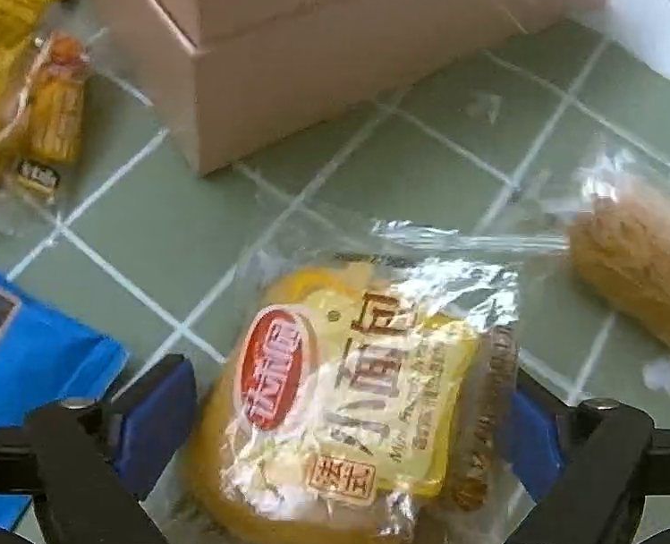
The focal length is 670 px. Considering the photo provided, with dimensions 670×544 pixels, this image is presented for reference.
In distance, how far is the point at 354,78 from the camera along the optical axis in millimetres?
197

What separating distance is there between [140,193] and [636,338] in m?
0.153

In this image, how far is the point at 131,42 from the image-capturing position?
0.629 ft

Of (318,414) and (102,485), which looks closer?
(102,485)

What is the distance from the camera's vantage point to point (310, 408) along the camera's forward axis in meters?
0.130

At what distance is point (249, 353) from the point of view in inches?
5.33

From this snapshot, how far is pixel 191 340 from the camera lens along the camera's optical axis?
171 mm

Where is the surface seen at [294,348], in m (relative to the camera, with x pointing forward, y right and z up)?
(0.136, -0.008, -0.016)

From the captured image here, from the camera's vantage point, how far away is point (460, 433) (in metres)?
0.130

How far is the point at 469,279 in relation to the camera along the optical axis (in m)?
0.148

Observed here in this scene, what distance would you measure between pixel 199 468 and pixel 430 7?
14.5cm

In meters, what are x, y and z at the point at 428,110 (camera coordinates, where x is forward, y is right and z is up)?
(0.216, 0.031, 0.053)

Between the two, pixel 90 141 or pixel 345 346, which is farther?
pixel 90 141

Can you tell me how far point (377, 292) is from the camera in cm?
14.4

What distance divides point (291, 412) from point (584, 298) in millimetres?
104

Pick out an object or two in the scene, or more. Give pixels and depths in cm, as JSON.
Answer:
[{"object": "wrapped bun", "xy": [362, 406], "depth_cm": 13.0}]

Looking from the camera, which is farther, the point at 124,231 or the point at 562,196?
the point at 562,196

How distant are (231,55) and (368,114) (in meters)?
0.066
